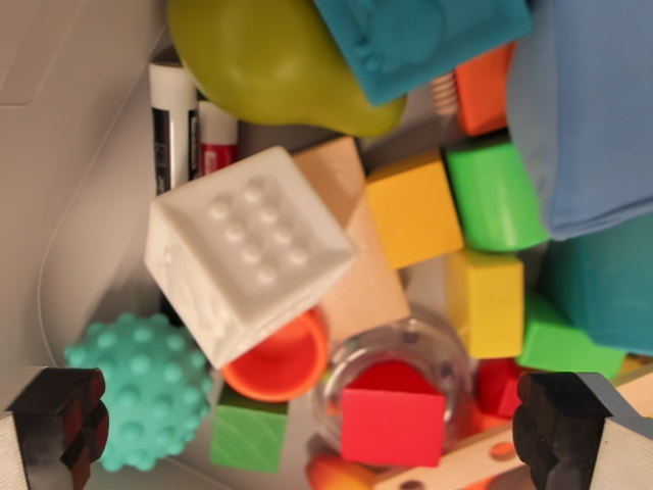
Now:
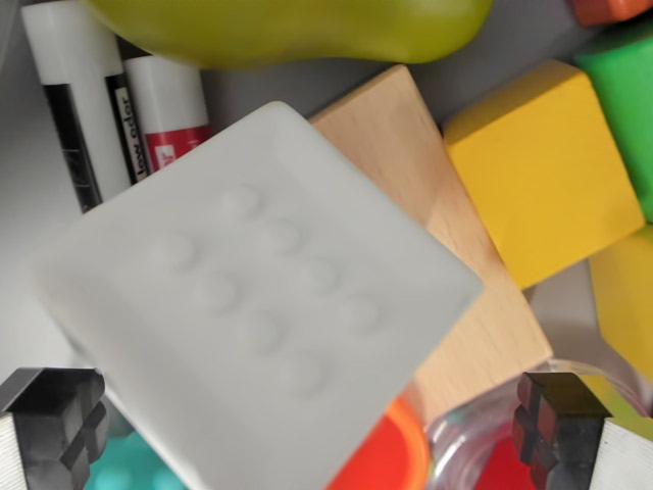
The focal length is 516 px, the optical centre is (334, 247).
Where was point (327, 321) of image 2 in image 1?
[283, 254]
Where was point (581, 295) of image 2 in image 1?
[437, 286]
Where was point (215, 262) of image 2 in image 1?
[238, 218]
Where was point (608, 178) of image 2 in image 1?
[445, 217]
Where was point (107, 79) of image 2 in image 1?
[189, 112]
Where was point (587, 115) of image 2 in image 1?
[438, 183]
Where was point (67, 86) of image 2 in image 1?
[167, 111]
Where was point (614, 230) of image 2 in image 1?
[445, 246]
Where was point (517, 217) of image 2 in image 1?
[396, 229]
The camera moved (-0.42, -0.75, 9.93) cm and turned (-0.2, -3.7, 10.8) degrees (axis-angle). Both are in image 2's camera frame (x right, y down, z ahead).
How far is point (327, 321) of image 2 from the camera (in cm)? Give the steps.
In image 1: (283, 254)
Lens distortion: small
With the camera's turn undone = (283, 254) rotated by (0.2, 3.7, -10.8) degrees = (318, 258)
Parallax in y = 258 - 321 = -63 px
Pixels from centre = 258 - 247 = 11 px
Depth = (focal length * move down - pixels from centre * move ahead) / parallax = (516 * (-0.75) - 11 * 9.93) / (-63) = (-387 - 109.23) / (-63) = -496.23 / (-63) = 7.9 cm
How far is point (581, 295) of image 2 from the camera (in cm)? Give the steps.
In image 1: (437, 286)
Lens distortion: small
With the camera's turn undone = (437, 286) rotated by (0.2, 3.7, -10.8) degrees = (477, 261)
Parallax in x = 477 - 581 = -104 px
Pixels from centre = 477 - 334 = 143 px
Depth = (focal length * move right - pixels from centre * move ahead) / parallax = (516 * (-0.42) - 143 * 9.93) / (-104) = (-216.72 - 1419.99) / (-104) = -1636.71 / (-104) = 15.7 cm
